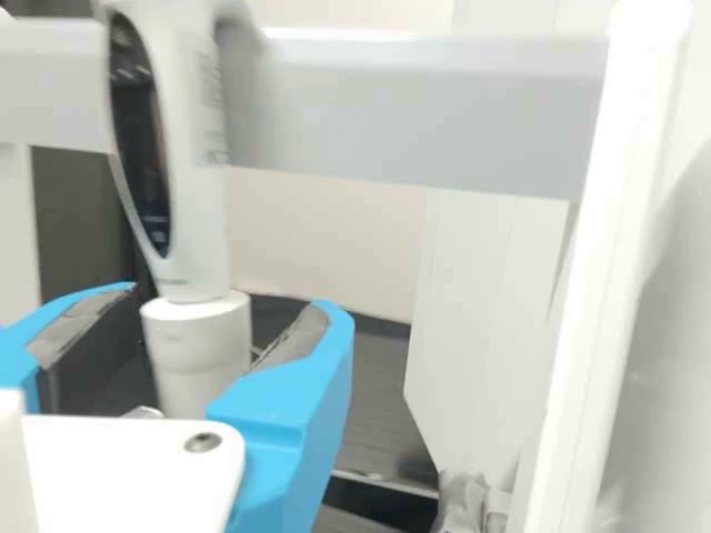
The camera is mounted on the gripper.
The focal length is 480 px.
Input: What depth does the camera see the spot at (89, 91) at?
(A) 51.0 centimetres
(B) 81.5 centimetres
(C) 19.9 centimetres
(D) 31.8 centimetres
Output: C
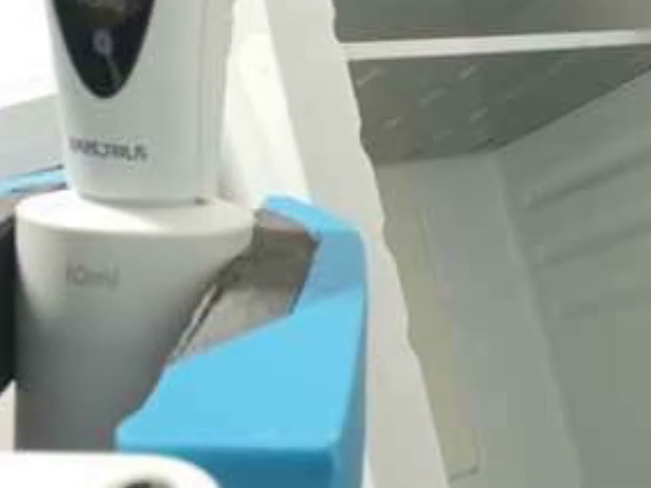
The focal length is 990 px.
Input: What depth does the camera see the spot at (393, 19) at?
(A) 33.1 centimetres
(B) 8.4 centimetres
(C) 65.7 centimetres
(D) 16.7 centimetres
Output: C
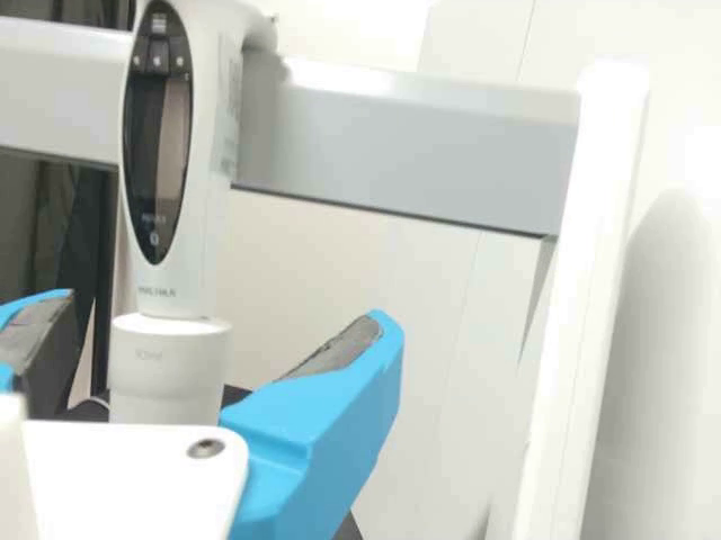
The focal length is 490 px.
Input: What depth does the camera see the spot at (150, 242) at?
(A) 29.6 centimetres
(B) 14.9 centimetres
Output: B
